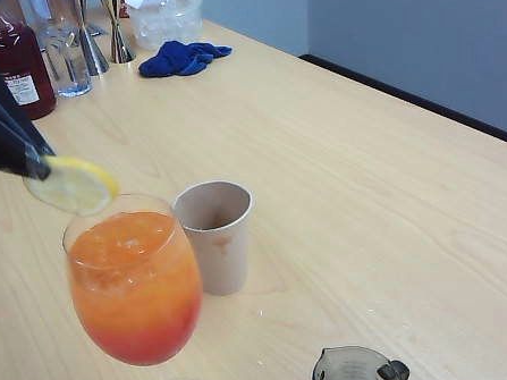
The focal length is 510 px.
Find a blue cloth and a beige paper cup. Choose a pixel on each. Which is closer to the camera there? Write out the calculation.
Blue cloth: at (176, 58), depth ≈ 96.2 cm
Beige paper cup: at (211, 209), depth ≈ 51.4 cm
Compare the depths: 51.4 < 96.2
Closer: beige paper cup
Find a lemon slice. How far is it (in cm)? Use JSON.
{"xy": [78, 186], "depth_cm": 28.4}
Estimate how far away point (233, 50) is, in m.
1.020
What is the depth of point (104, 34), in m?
1.102
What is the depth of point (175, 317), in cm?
28.8
